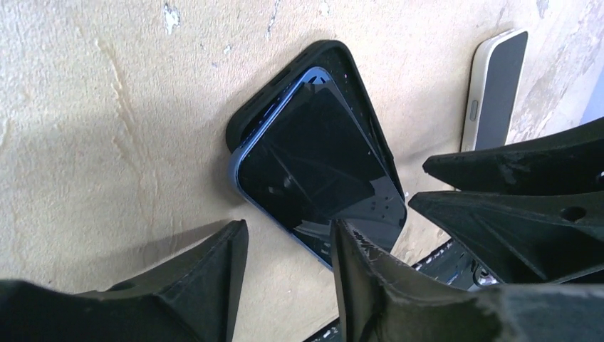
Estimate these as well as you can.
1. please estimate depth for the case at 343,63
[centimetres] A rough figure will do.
about 15 centimetres
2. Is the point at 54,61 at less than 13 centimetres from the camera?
yep
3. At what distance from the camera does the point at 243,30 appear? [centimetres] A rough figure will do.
about 12 centimetres
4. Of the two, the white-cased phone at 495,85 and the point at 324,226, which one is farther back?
the white-cased phone at 495,85
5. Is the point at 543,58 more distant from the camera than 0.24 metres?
yep
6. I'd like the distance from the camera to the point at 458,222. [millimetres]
about 180 millimetres
